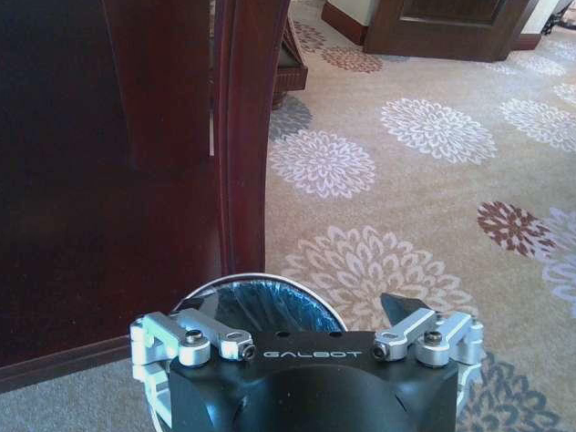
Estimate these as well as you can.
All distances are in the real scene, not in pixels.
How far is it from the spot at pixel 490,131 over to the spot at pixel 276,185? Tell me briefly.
Close to 93.8 centimeters.
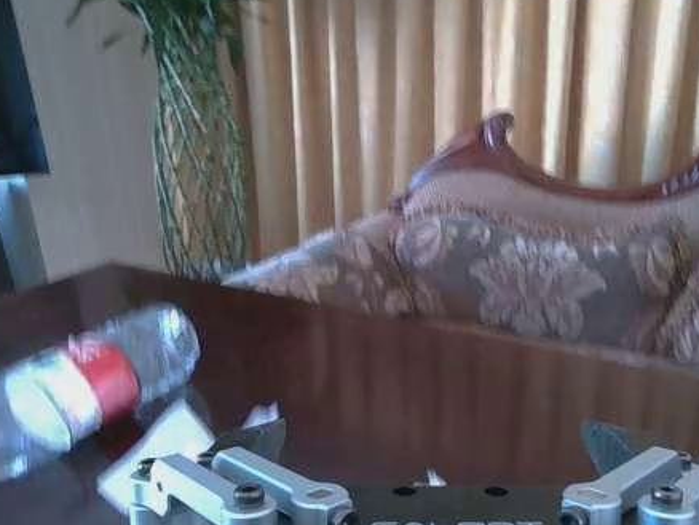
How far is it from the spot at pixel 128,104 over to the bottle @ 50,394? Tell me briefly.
Close to 268.9 centimeters.
